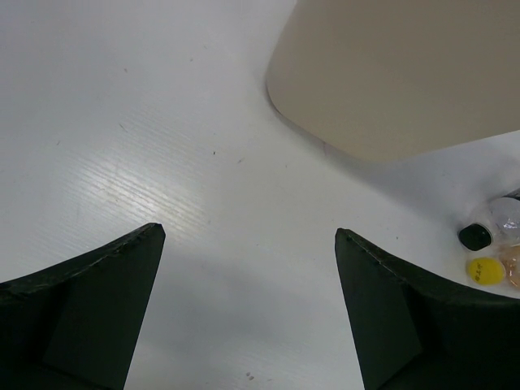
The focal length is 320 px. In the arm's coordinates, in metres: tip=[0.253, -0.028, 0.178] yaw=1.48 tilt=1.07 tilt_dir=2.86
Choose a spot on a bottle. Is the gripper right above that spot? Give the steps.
Bottle: at (496, 225)
Spot straight below the gripper: (197, 240)
Offset right in the image ≈ 0.347 m
Offset up in the image ≈ 0.021 m
Image right, in the arm's axes = (cos(yaw), sin(yaw)) = (cos(1.48), sin(1.48)) = (0.091, 0.996)
Image up, in the arm's axes = (-sin(yaw), cos(yaw)) = (-0.996, 0.091)
Move = offset right · image right + offset up · image up = 0.347 · (0.091, 0.996) + 0.021 · (-0.996, 0.091) = (0.011, 0.348) m
New position = tip + move = (0.253, -0.028) + (0.011, 0.348) = (0.264, 0.320) m
Length of the move = √(0.011² + 0.348²) = 0.348 m
Lined up (within 0.02 m)? 0.348 ≥ 0.02, so no
